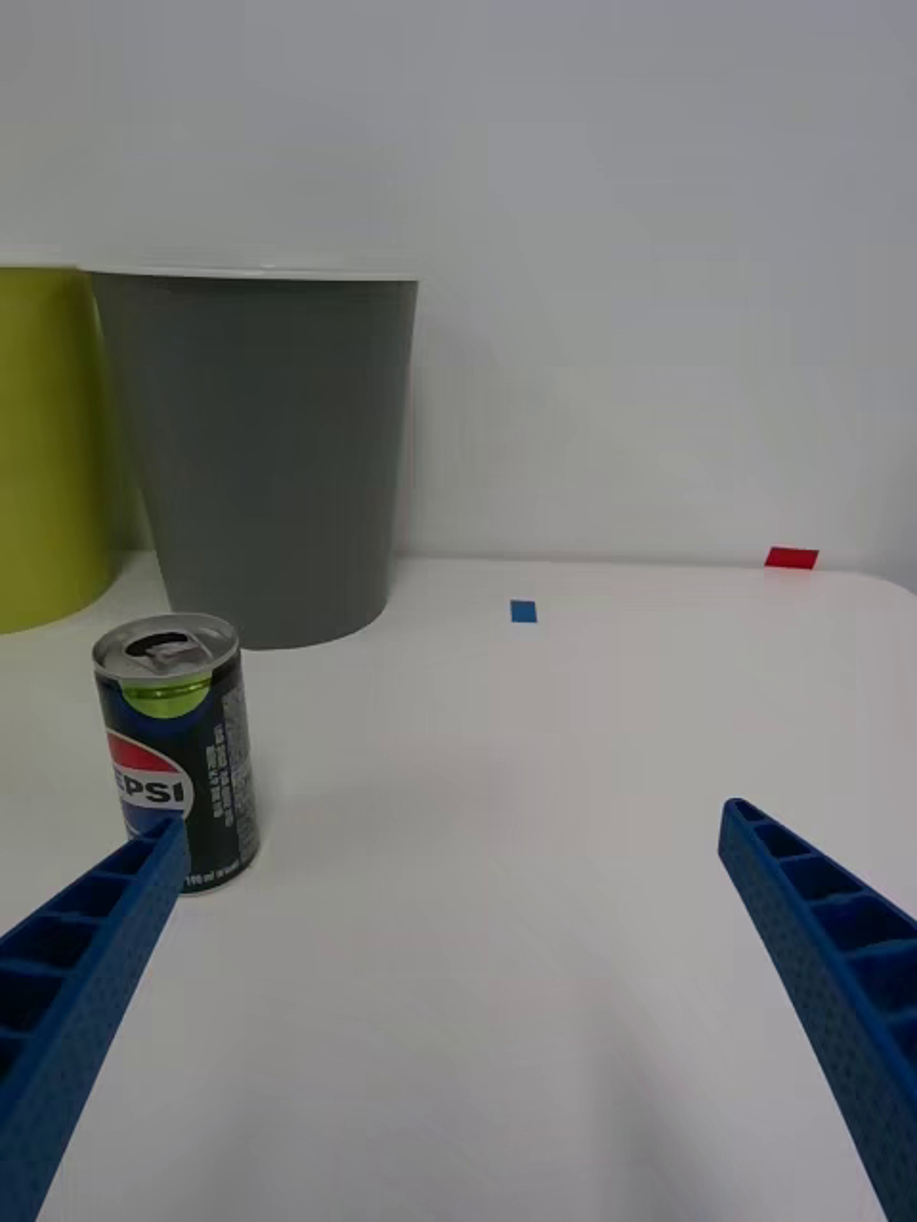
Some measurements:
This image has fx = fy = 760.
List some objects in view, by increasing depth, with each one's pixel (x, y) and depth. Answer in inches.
- black pepsi can: [170, 688]; 10.3 in
- gray trash bin: [264, 413]; 16.3 in
- yellow-green trash bin: [54, 545]; 19.7 in
- blue tape square: [520, 610]; 22.1 in
- red tape piece: [780, 556]; 25.9 in

